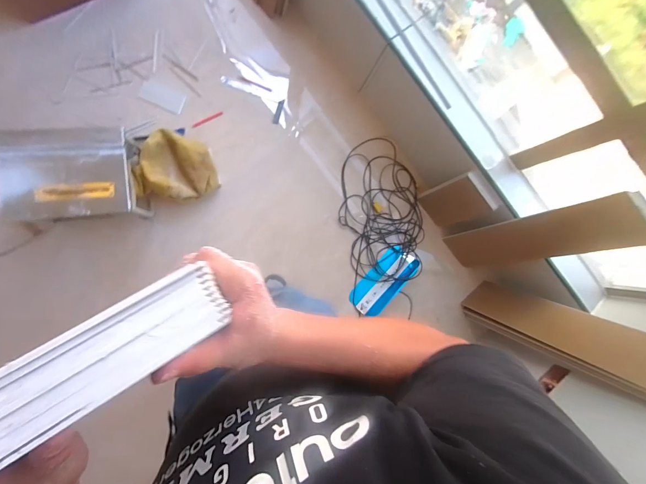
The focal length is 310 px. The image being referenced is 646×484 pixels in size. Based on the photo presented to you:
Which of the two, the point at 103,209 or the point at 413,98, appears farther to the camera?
the point at 413,98

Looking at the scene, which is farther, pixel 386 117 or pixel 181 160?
pixel 386 117

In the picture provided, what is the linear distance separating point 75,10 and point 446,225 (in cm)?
196.6

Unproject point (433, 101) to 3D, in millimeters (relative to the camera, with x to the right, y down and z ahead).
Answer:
(451, -572, 1292)

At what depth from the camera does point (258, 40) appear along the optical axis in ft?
5.118

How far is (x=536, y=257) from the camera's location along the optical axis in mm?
1310

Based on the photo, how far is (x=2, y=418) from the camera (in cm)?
14.3

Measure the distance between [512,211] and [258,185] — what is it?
44.98 inches

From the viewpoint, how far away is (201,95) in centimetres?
145.8

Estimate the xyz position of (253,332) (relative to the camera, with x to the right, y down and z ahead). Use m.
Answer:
(-0.058, 0.075, 0.254)

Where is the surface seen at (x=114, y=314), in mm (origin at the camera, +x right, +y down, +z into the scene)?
(-111, 39, 163)

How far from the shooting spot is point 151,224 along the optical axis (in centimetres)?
135.8

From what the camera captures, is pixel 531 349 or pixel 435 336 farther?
pixel 531 349

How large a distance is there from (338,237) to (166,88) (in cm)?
104.9

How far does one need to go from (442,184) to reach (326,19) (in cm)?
93.9

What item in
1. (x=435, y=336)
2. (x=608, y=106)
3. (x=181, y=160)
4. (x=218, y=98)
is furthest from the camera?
(x=218, y=98)

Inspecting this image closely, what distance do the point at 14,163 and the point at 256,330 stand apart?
1.316 m

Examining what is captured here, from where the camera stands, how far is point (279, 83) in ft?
4.973

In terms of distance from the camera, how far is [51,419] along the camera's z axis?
0.485 feet

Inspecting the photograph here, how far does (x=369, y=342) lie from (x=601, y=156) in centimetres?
110.8

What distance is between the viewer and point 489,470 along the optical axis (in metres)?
0.166

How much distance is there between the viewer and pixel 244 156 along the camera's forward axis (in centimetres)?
153.4

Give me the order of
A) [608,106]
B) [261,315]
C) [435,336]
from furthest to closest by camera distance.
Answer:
[608,106] > [435,336] > [261,315]
